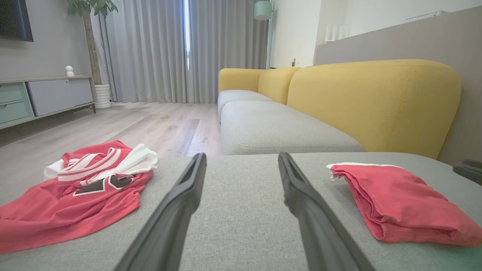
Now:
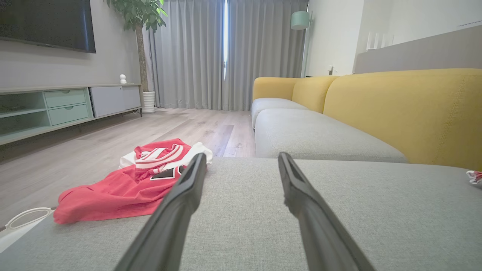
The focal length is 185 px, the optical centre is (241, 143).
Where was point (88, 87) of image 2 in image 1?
[25, 81]
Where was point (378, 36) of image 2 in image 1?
[335, 28]
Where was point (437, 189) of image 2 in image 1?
hidden
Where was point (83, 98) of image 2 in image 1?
[20, 94]
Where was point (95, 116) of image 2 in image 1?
[36, 115]
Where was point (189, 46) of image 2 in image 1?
[147, 34]
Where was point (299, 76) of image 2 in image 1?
[264, 67]
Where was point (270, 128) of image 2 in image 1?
[233, 122]
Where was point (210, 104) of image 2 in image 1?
[174, 97]
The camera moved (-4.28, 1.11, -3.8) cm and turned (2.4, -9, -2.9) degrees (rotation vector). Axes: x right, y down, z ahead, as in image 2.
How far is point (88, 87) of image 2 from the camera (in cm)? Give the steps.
Match in image 1: (25, 81)
Lens distortion: too large to triangulate
Estimated depth ≈ 185.6 cm
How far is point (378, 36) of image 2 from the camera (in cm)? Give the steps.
Match in image 1: (335, 28)
Lens distortion: too large to triangulate
Estimated depth ≈ 162.3 cm
